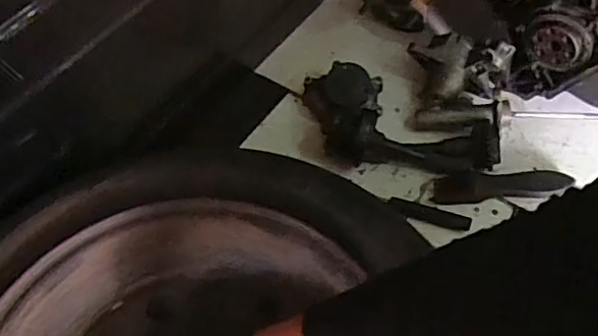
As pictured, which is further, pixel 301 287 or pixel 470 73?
pixel 470 73

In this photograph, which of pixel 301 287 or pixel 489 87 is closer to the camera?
pixel 301 287

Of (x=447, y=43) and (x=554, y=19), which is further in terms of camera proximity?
(x=447, y=43)

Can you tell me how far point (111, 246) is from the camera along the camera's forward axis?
1.796ft

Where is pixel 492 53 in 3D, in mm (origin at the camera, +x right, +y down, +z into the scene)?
(261, -154, 763)

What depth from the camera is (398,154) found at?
29.59 inches

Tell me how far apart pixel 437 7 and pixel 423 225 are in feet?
1.118

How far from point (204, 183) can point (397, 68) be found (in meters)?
0.427

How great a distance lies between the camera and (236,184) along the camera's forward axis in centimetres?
55.5

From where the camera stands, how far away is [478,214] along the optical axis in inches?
28.65

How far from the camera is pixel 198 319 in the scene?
2.045 feet

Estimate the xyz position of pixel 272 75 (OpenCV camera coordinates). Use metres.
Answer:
(-0.042, -0.144, 0.885)

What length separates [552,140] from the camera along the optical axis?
0.798 meters

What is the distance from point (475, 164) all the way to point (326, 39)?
0.313m

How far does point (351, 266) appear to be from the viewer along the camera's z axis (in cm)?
51.3

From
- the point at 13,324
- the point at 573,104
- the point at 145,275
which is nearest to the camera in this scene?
the point at 13,324

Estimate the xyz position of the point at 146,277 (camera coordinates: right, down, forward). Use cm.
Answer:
(-15.7, 11.3, 58.6)

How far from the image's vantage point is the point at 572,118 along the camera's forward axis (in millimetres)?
784

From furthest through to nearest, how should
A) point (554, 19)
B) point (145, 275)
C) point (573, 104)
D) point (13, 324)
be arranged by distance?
point (573, 104) > point (554, 19) > point (145, 275) > point (13, 324)

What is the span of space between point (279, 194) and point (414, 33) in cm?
43.9

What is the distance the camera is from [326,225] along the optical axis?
535 mm

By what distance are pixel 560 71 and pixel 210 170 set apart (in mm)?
477

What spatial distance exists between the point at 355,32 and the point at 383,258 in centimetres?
47.0
